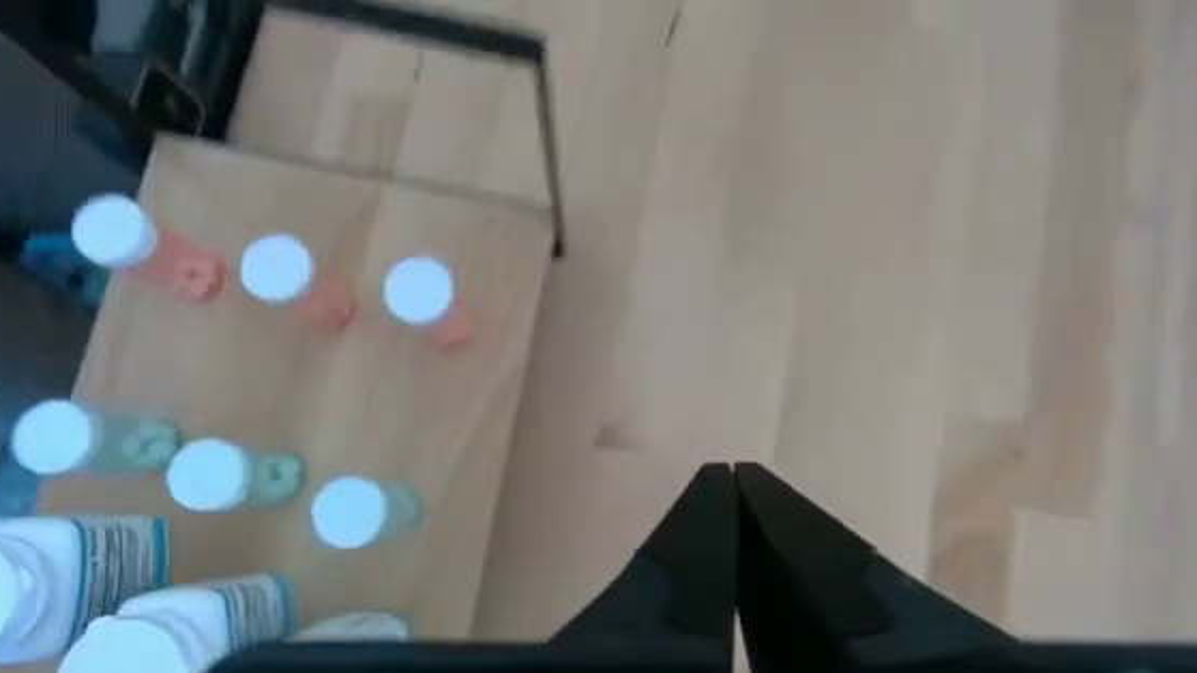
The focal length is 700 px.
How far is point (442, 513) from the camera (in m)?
0.32
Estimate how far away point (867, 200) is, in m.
0.41
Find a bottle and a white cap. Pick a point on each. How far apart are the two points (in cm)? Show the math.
Bottle: at (146, 650), depth ≈ 22.2 cm
White cap: at (112, 226), depth ≈ 26.2 cm
Gap in the image plane ≈ 15.2 cm
Depth gap = 26.2 - 22.2 = 4.0 cm
Total distance = √(gap in the image plane² + depth gap²) = √(15.2² + 4.0²) = 15.7 cm
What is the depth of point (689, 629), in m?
0.06
